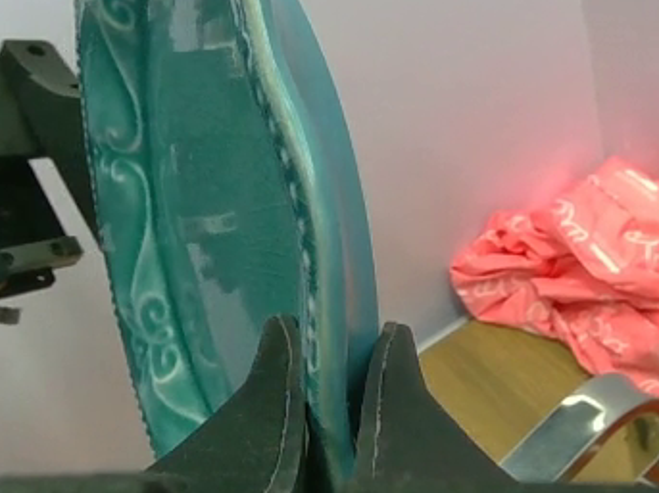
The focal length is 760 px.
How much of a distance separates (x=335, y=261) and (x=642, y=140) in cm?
80.2

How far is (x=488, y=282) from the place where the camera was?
2.790 feet

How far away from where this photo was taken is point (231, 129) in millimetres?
189

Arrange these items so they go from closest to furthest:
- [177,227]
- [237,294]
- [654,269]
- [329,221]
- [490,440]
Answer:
[329,221] < [237,294] < [177,227] < [654,269] < [490,440]

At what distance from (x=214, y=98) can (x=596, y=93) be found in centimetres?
75.3

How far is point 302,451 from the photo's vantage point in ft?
0.28

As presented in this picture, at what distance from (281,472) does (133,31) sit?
180 mm

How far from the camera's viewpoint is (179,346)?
24.2cm

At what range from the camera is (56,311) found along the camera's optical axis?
0.71 meters

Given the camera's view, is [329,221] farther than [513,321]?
No

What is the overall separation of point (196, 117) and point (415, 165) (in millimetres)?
605

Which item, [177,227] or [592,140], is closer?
[177,227]

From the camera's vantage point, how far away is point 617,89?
0.81 m

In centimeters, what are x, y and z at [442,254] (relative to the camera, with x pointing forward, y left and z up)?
(87.1, -13.2, -0.9)

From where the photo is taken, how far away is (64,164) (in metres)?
0.30

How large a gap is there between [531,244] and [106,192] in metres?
0.63

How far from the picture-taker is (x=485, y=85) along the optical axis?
30.87 inches

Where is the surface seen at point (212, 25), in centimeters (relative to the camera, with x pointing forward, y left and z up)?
(18.2, 2.8, 5.3)

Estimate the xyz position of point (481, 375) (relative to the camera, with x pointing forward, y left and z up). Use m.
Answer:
(0.809, -0.165, -0.139)

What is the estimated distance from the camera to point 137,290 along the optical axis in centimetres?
25.5

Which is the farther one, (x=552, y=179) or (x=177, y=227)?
(x=552, y=179)

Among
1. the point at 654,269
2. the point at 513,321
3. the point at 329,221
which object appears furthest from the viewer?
the point at 513,321

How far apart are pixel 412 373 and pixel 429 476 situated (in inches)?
1.49
